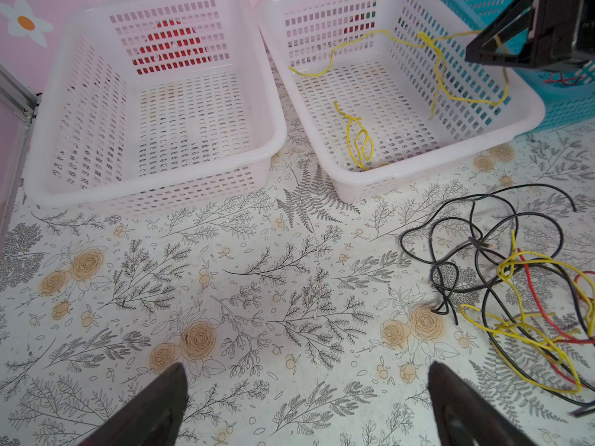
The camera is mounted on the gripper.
Measure the point at (585, 379) to the point at (93, 170), straight line. Use cm. About 60.6 cm
Depth reading at the point at (141, 44) (cm)? About 44.4 cm
how far apart the point at (540, 247) and the point at (158, 165)
Use cm. About 54.2 cm
What's the depth of the point at (93, 170) in this frame (cm)? About 33.0 cm
From the camera, how far is the point at (158, 165) (cm)? About 39.1 cm
